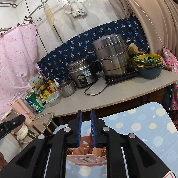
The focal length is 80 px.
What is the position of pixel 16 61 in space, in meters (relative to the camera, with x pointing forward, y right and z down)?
(0.700, -0.855, -0.345)

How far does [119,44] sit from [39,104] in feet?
2.937

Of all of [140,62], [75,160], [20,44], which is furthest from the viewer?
[20,44]

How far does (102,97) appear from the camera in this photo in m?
0.572

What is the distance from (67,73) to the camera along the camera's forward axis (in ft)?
3.607

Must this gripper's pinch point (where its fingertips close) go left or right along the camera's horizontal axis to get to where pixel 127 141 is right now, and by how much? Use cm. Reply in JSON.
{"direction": "right", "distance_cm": 3.8}

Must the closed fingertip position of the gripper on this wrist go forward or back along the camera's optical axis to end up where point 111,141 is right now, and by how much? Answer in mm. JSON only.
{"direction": "back", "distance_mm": 70}

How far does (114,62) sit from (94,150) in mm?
553

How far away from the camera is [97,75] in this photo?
98.4 centimetres

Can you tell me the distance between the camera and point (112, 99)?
510 millimetres

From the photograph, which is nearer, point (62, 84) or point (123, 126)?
point (123, 126)

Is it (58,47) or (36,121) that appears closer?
(36,121)

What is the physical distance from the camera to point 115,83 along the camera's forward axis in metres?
0.670

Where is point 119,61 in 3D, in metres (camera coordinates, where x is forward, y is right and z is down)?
(0.572, 0.223, -0.201)

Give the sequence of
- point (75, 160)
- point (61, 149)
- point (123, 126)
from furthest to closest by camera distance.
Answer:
point (123, 126)
point (75, 160)
point (61, 149)

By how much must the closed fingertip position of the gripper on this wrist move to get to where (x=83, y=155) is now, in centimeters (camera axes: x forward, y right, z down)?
(4.2, -1.0, 13.2)

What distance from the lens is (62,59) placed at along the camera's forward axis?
0.986m

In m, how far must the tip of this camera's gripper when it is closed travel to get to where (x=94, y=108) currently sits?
0.394

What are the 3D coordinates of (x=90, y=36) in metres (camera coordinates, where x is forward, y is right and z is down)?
(0.818, 0.026, -0.579)

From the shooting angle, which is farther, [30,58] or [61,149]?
[30,58]

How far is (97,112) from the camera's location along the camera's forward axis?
0.578m

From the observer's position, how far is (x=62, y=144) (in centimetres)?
5.3

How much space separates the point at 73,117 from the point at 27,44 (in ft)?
3.601

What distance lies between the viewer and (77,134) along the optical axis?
0.071 meters

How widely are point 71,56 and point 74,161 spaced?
998 mm

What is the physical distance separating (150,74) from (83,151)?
60.2cm

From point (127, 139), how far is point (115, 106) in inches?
21.29
